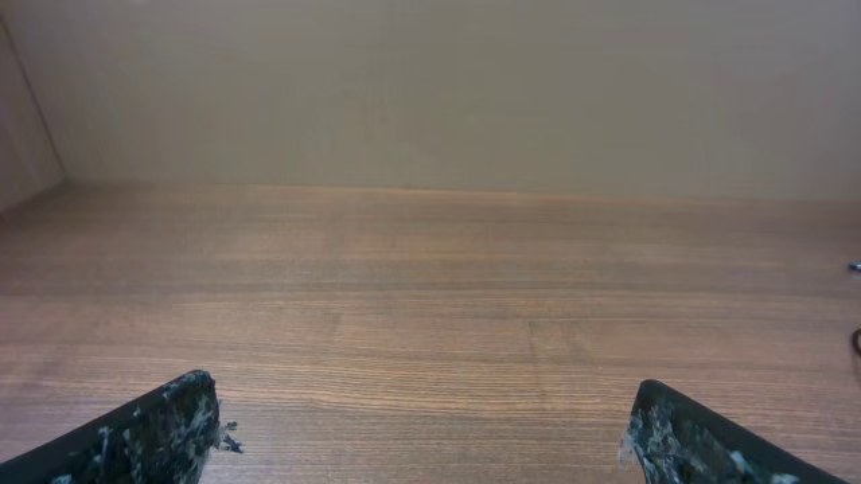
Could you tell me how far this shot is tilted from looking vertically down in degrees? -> 60°
